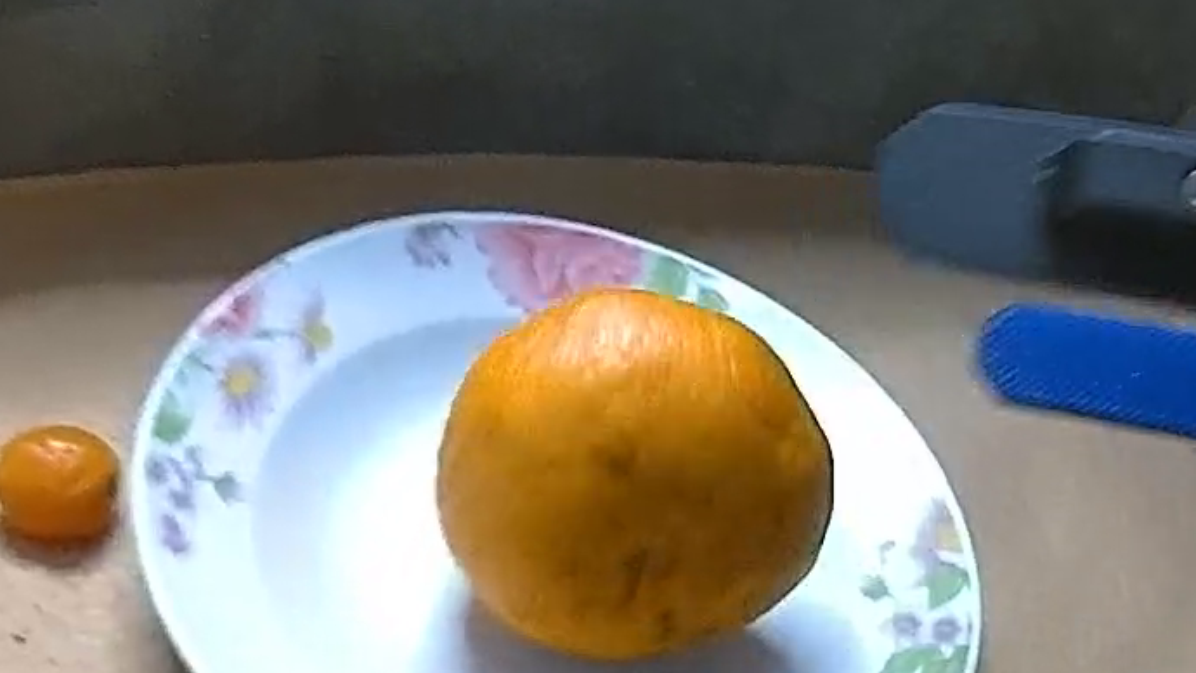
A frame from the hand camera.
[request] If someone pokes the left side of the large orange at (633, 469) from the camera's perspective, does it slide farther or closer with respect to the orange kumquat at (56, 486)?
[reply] farther
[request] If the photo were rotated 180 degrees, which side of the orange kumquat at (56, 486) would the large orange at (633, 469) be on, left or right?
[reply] left
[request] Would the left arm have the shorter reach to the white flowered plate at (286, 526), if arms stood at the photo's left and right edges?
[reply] yes
